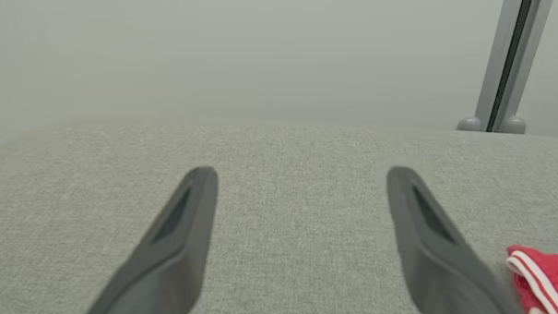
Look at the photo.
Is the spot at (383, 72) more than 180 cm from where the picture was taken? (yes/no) No.
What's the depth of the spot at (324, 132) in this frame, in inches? 17.2 in.
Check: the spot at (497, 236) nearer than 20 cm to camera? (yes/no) No.
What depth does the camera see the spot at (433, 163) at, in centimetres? 37.9 cm.
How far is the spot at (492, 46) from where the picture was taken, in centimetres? 70.8 cm.
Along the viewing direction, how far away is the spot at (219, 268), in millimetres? 267 mm.
